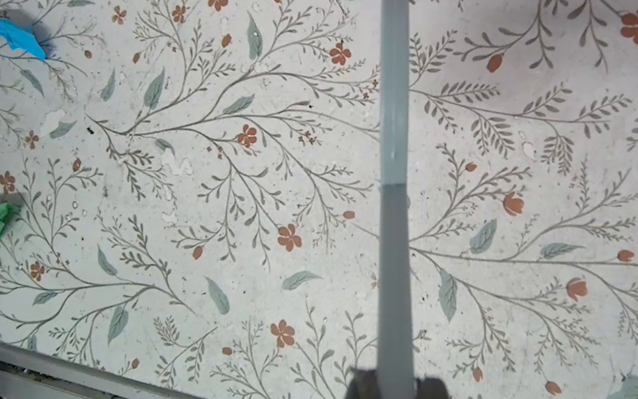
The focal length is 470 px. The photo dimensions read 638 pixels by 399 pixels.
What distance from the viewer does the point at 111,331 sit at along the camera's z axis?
1.388 ft

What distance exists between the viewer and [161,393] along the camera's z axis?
0.41 meters

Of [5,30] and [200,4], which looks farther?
[5,30]

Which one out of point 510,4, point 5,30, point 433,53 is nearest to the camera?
point 510,4

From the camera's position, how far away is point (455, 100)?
10.76 inches

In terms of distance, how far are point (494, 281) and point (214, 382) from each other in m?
0.22

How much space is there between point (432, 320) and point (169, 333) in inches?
8.18

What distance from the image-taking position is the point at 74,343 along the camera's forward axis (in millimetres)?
443

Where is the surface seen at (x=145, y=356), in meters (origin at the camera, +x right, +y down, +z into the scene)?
(-0.129, 0.111, 0.409)

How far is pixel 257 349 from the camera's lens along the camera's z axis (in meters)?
0.36

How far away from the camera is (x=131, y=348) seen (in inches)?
16.30

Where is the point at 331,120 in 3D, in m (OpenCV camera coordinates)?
(0.011, -0.051, 0.314)

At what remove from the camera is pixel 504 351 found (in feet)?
0.91

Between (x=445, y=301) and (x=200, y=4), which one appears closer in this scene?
(x=445, y=301)

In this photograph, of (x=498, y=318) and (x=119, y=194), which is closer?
(x=498, y=318)

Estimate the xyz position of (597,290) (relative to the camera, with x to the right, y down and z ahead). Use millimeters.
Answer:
(158, 49, 250)

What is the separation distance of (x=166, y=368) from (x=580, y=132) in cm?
34.0

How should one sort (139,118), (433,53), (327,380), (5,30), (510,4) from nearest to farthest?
(510,4) → (433,53) → (327,380) → (139,118) → (5,30)

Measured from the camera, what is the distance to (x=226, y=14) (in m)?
0.34

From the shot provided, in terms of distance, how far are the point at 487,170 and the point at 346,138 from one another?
9.4 cm

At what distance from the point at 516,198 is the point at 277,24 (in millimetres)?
194

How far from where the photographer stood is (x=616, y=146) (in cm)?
23.5

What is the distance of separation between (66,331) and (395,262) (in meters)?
0.41
